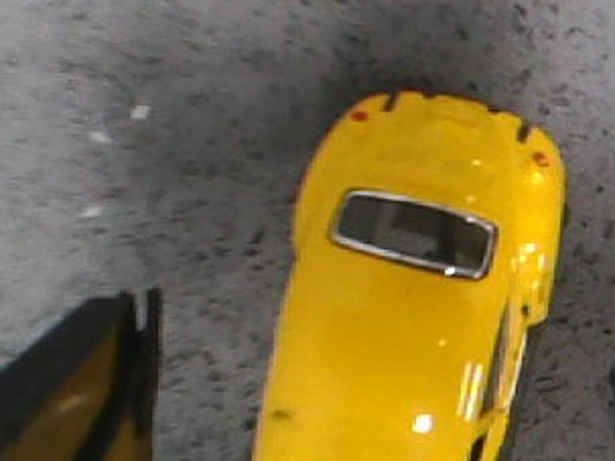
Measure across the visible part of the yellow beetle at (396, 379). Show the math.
Actual span ~ 3.9 cm
Edge pixels: (275, 353), (510, 405)
Span in pixels = sqrt((510 - 275)**2 + (405 - 353)**2) = 241 px
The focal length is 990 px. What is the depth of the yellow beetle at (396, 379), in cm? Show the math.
Distance = focal length * actual span / span in pixels = 990 * 3.9 / 241 = 16.0 cm
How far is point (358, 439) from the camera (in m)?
0.15
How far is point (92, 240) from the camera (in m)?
0.21
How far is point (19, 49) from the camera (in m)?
0.21
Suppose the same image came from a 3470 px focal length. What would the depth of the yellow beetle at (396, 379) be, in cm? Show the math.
Distance = focal length * actual span / span in pixels = 3470 * 3.9 / 241 = 56.2 cm
